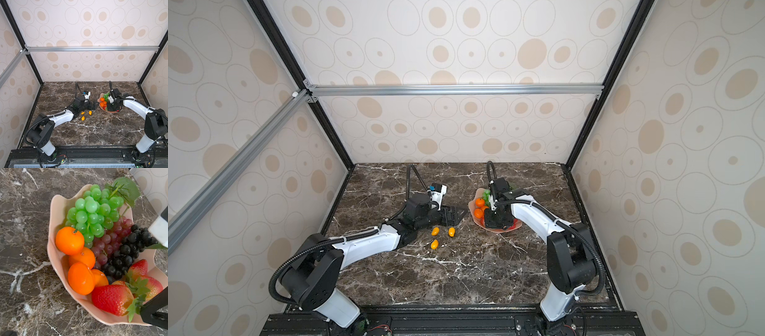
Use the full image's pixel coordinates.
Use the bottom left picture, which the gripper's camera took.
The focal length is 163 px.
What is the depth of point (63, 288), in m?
0.266
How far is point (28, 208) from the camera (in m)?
0.300
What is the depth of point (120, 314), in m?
0.225
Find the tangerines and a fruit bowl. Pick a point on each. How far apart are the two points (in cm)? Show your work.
Tangerines: at (70, 241), depth ≈ 23.2 cm
Fruit bowl: at (57, 210), depth ≈ 25.6 cm
Difference across the image ≈ 5.3 cm
Depth difference = 25.6 - 23.2 = 2.4 cm
Total distance = sqrt(difference across the image^2 + depth difference^2) = sqrt(5.3^2 + 2.4^2) = 5.8 cm
